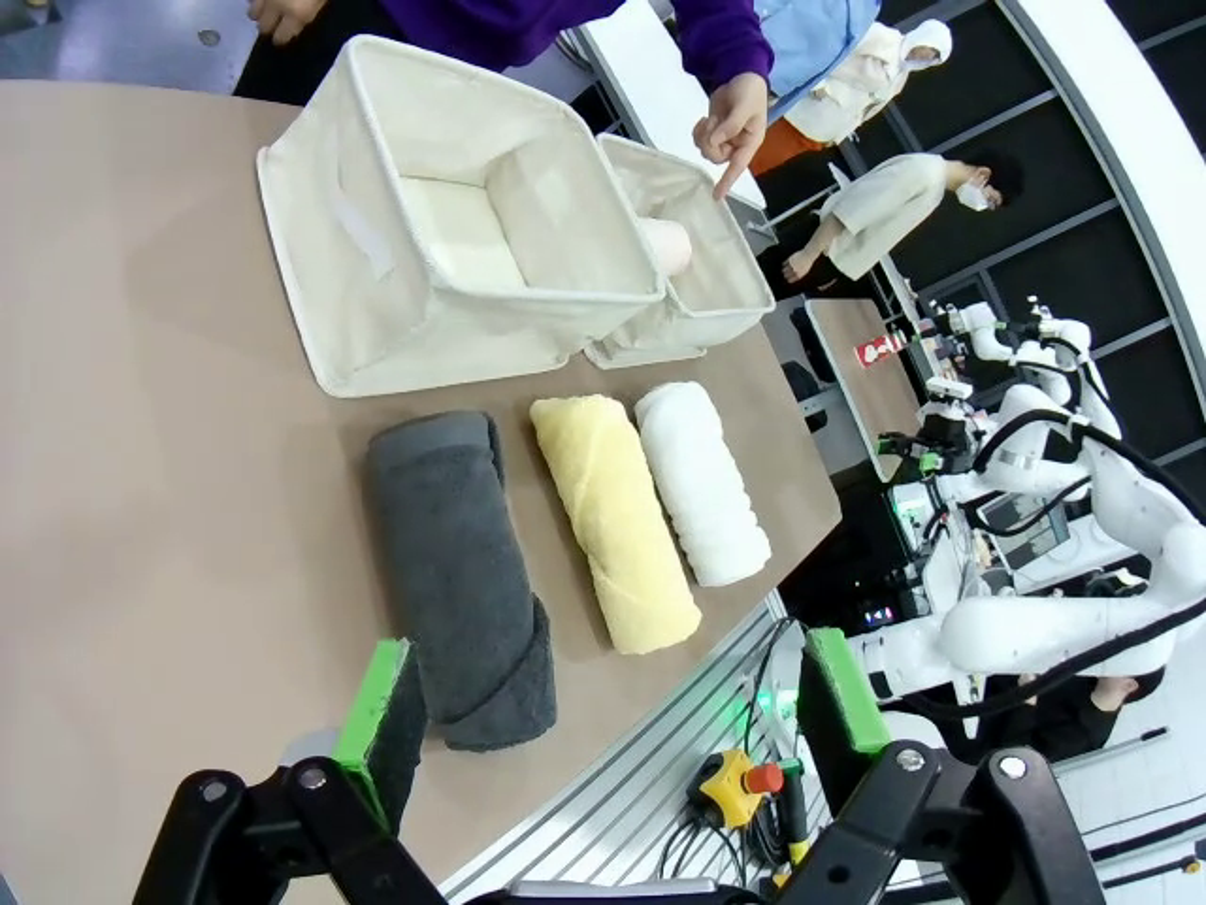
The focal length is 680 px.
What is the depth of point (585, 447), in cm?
54.6
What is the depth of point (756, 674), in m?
1.010
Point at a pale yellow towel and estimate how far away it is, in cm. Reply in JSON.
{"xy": [592, 451], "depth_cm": 54.5}
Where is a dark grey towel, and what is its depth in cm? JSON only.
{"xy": [475, 621], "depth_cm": 38.3}
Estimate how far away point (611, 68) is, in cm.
113.2
